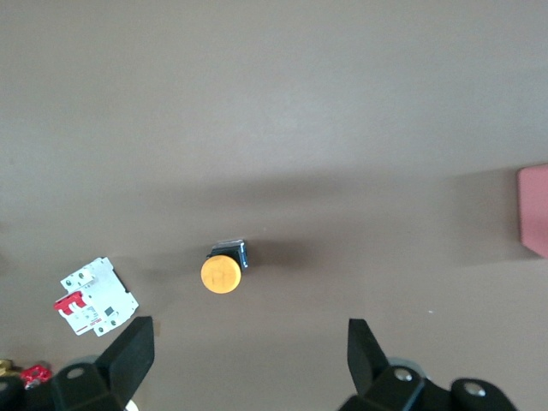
Input: Which side of the fingers is the yellow button on, and how far over, in cm?
Output: 4.1 cm left
